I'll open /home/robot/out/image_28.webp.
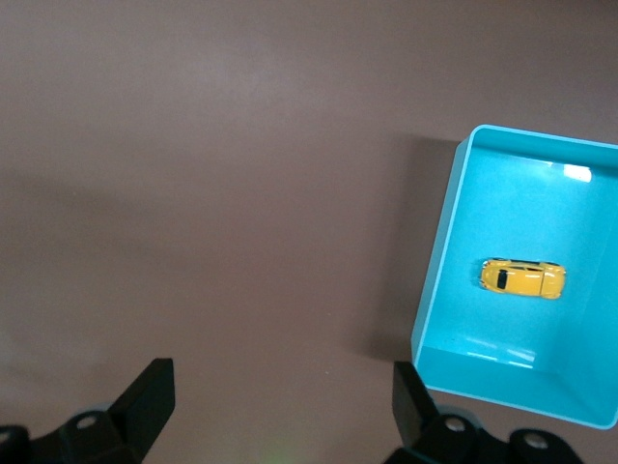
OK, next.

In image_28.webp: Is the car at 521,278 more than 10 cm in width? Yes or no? No.
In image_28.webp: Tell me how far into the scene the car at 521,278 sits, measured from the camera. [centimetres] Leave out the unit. 49.5
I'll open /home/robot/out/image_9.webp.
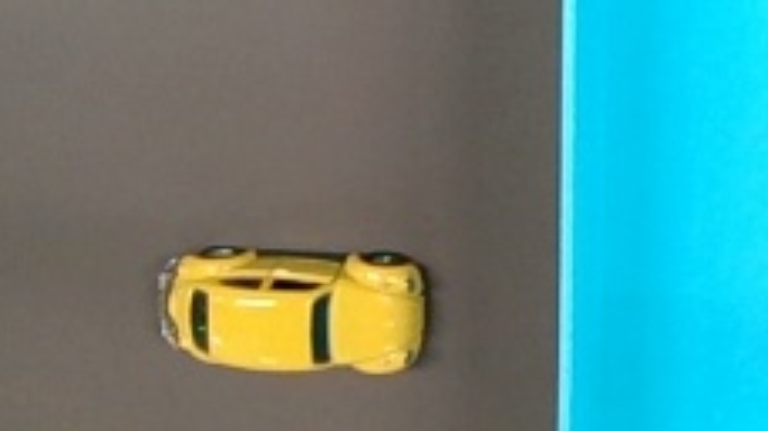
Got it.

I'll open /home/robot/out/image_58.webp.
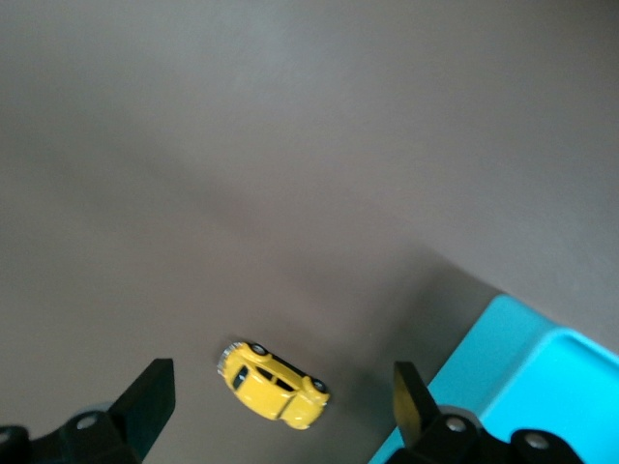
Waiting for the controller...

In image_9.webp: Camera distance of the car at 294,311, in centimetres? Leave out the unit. 52.0
